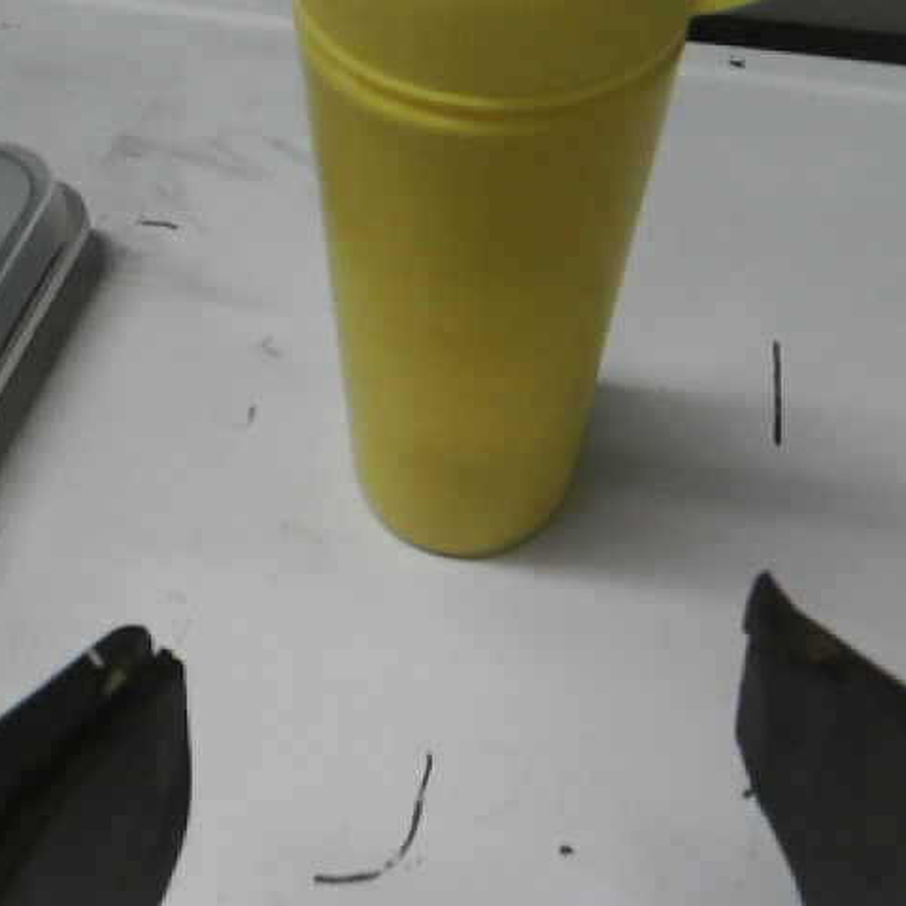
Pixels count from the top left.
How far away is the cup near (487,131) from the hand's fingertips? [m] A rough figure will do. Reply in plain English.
The gap is 0.08 m.
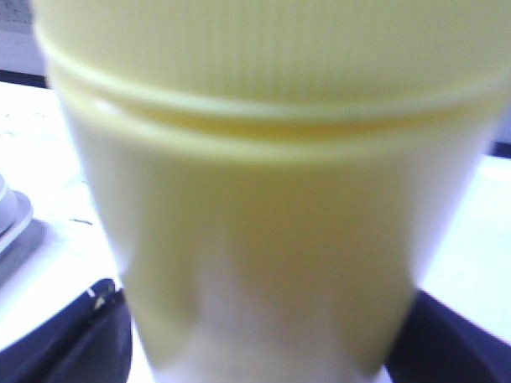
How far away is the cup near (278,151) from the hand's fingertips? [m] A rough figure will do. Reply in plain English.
The gap is 0.05 m.
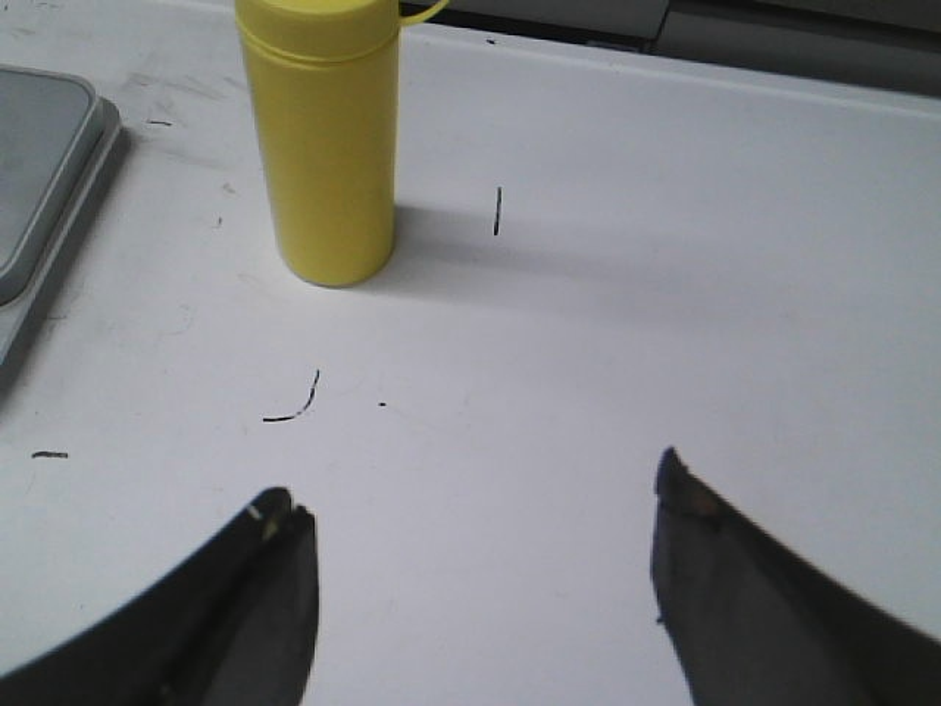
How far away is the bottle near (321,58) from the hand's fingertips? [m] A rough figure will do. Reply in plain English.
The gap is 0.21 m.
